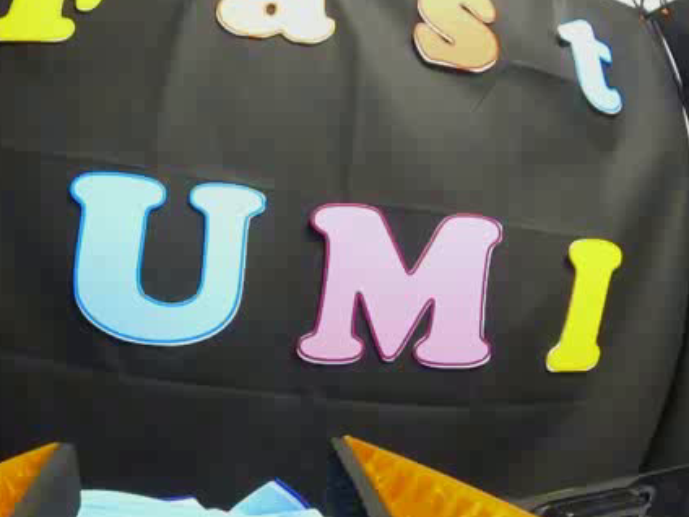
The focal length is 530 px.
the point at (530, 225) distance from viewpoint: 108.7 cm
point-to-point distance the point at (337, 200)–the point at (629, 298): 76.5 cm
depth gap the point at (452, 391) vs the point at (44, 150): 16.7 cm
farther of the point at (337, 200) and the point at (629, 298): the point at (629, 298)
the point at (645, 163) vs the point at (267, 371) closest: the point at (267, 371)
